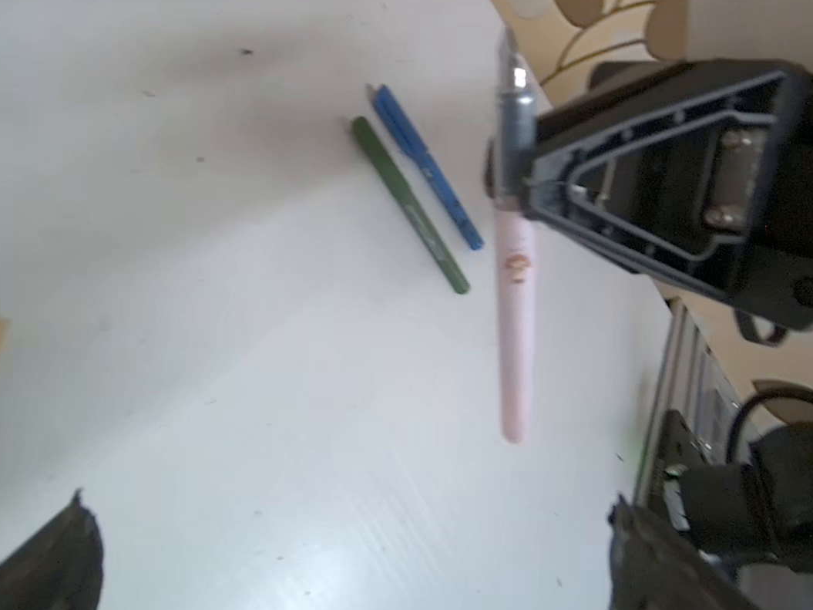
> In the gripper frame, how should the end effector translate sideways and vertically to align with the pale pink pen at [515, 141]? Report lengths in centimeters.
4.2cm right; 5.0cm up.
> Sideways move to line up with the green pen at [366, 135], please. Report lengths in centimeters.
1.1cm right.
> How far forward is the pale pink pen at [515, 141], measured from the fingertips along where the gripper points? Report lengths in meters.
0.068m.
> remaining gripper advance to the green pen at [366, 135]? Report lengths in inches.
11.3in.
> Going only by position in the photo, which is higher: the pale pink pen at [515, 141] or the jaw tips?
The pale pink pen at [515, 141].
